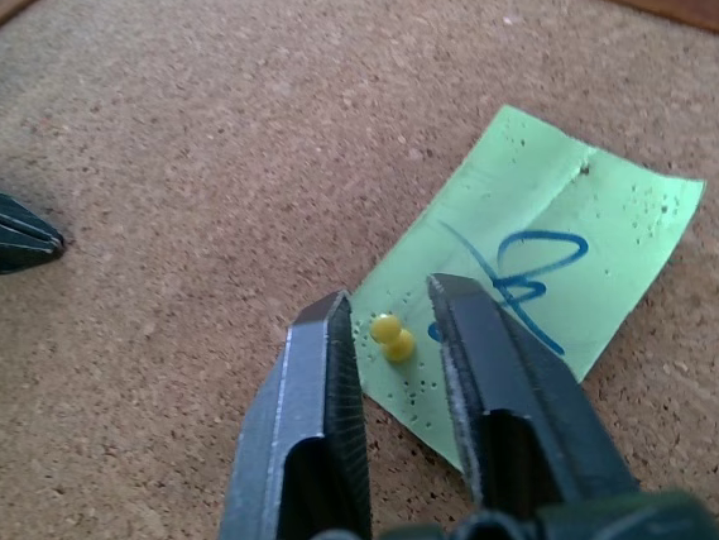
1. For this image, determine the depth of the green note near <528, 272>. Measure in cm. Answer in JSON.
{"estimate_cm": 11.8}
2. Need depth of the spot at <3, 178> from the camera. Measure in cm. Answer in JSON.
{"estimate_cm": 16.7}
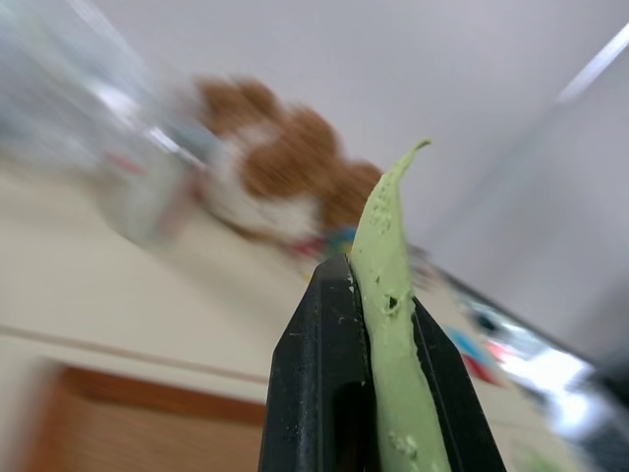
3. For this image, determine the depth of the green note near <392, 295>. Measure in cm. Answer in JSON.
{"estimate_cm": 6.6}
4. Need depth of the spot at <445, 344> from the camera. Measure in cm. Answer in JSON.
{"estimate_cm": 6.5}
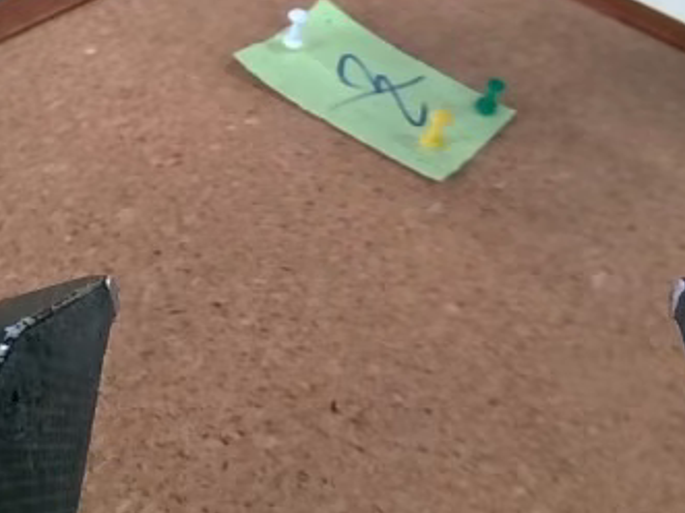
5. For this image, determine the depth of the spot at <207, 423>. Measure in cm. Answer in JSON.
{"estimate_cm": 17.7}
6. Need depth of the spot at <13, 168> from the camera. Measure in cm. Answer in JSON.
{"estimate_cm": 21.8}
